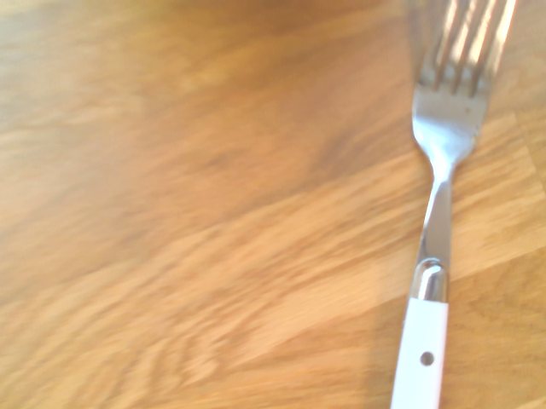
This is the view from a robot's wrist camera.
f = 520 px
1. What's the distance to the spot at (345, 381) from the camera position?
It's roughly 185 millimeters from the lens.
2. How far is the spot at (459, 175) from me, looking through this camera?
That's 191 millimeters.
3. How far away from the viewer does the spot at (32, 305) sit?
Roughly 186 millimeters.
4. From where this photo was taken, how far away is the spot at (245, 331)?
Maybe 185 millimeters.
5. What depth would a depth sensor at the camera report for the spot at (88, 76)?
191 millimeters.
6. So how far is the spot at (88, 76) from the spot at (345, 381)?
About 144 millimeters.
